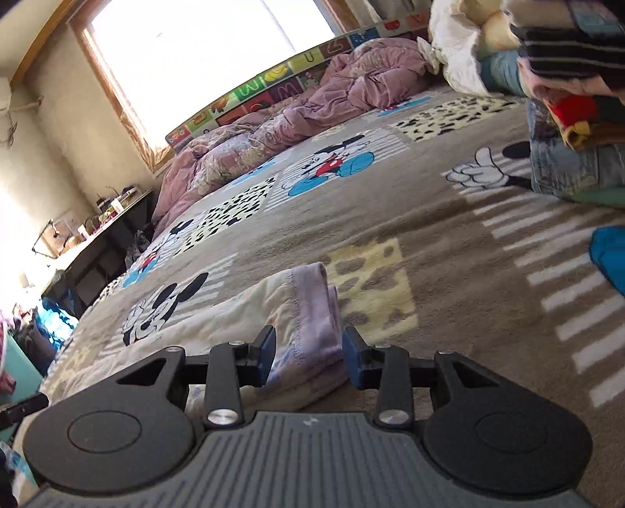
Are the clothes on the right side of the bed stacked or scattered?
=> They are folded and stacked in a pile.
Which is nearer to the camera, would you say: the surface at <110, 124> or the bed seen at <449, 219>?
=> The bed seen at <449, 219>.
I'd like the distance from the camera to the point seen at <313, 313>. I need it in metres.
=> 0.198 m.
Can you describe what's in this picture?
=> A black two-fingered gripper is held over a bed with a grey cartoon-mouse cover, with a white and lilac cloth in front of it, a rumpled pink quilt by the window and a pile of clothes on the right.
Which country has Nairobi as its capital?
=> Kenya
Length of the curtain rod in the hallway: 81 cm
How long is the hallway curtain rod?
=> 81 cm
